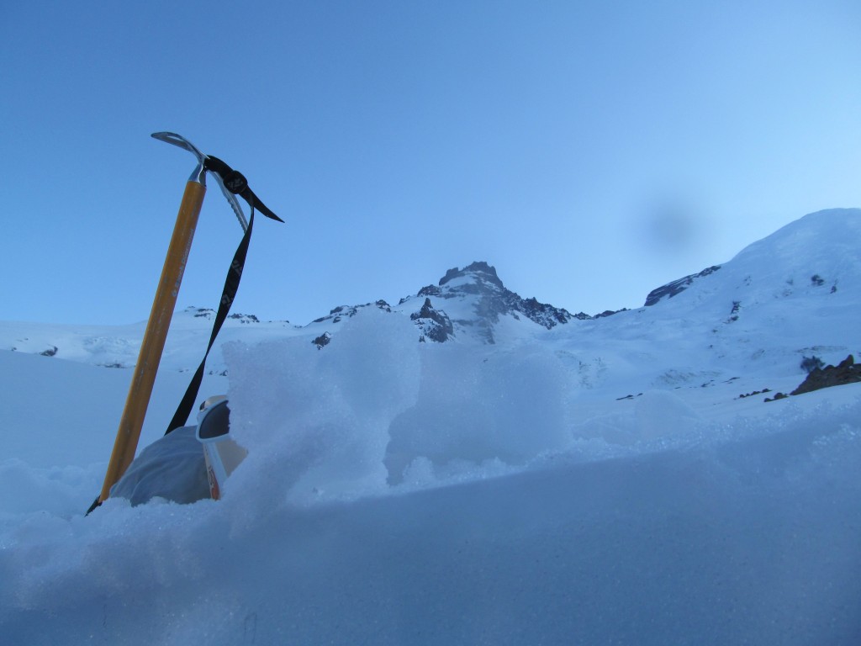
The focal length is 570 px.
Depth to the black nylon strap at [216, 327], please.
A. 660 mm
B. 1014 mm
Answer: B
